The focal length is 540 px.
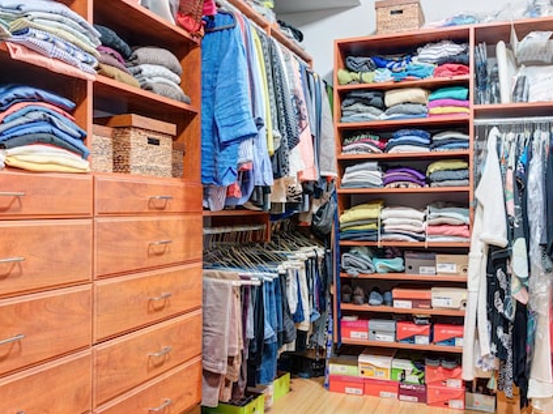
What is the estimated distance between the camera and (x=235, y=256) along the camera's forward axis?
2913 mm

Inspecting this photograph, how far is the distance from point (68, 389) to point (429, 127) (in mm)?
2777

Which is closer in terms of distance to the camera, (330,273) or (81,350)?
(81,350)

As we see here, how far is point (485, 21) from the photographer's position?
3320mm

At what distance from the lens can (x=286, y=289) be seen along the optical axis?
112 inches

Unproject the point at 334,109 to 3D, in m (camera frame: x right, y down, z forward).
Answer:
(0.38, -0.65, 3.59)

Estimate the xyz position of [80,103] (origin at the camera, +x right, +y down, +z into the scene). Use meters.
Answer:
(-0.61, -0.32, 1.65)

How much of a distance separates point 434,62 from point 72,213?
261 centimetres

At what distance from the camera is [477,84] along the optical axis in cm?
335

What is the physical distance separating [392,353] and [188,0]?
8.27ft

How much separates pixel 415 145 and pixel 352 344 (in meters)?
1.34

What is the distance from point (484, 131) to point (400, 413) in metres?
1.79

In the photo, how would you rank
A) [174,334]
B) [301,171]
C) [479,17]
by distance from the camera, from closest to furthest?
[174,334], [301,171], [479,17]

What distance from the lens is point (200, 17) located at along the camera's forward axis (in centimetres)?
219

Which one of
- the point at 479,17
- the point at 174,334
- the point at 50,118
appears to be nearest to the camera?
the point at 50,118

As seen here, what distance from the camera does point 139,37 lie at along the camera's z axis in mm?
2283

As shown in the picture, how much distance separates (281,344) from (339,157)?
4.37 ft

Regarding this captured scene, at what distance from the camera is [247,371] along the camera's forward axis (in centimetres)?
269

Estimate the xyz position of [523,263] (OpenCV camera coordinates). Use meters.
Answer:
(1.28, 0.29, 2.83)

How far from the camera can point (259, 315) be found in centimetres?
258

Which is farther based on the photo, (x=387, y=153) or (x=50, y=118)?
(x=387, y=153)

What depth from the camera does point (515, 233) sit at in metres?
2.87

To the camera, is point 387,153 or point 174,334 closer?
point 174,334
